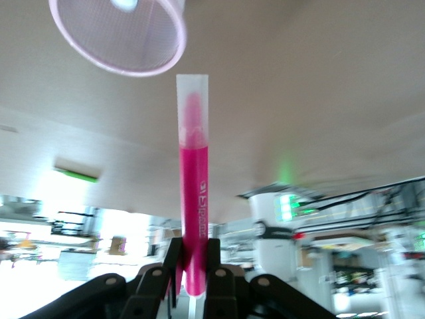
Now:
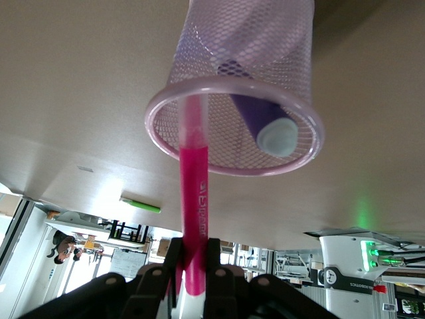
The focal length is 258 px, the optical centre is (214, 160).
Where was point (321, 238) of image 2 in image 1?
[250, 198]
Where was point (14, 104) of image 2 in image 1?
out of view
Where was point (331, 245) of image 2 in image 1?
[259, 202]
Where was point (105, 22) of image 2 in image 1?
out of view
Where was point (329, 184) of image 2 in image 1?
[243, 129]
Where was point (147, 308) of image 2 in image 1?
on the gripper
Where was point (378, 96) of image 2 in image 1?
[253, 27]
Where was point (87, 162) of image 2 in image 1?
[9, 118]
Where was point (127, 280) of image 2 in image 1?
on the gripper
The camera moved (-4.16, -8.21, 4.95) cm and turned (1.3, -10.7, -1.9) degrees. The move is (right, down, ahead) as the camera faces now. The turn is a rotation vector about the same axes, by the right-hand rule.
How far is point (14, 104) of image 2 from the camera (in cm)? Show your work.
Same point in image 1: out of view, so can't triangulate
Estimated depth ≈ 32.5 cm
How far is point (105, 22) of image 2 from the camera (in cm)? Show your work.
Same point in image 1: out of view, so can't triangulate
Estimated depth ≈ 19.0 cm
